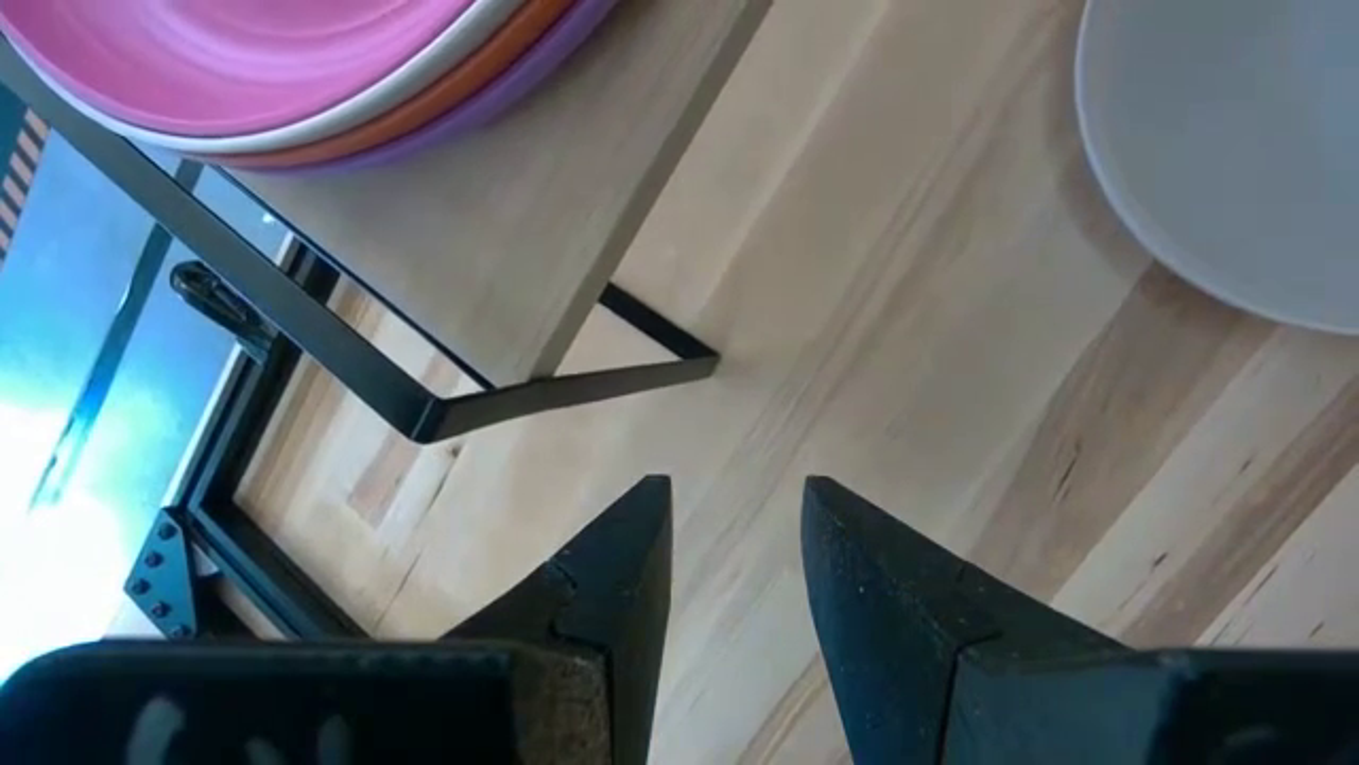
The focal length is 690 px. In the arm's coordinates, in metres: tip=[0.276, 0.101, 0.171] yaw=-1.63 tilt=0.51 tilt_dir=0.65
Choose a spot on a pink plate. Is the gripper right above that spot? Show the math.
Pink plate: pixel (281, 66)
Spot straight below the gripper: (864, 449)
Gap right in the image ≈ -0.093 m
Gap up in the image ≈ 0.085 m
Image right, in the arm's axes = (cos(yaw), sin(yaw)) = (cos(-1.63), sin(-1.63)) = (-0.059, -0.998)
Image up, in the arm's axes = (-sin(yaw), cos(yaw)) = (0.998, -0.059)
Move = gap right × image right + gap up × image up = -0.093 × (-0.059, -0.998) + 0.085 × (0.998, -0.059) = (0.090, 0.088) m
New position = tip + move = (0.276, 0.101) + (0.090, 0.088) = (0.366, 0.189) m
Distance to move = √(0.090² + 0.088²) = 0.126 m
Lined up (within 0.02 m)? 0.126 ≥ 0.02, so no
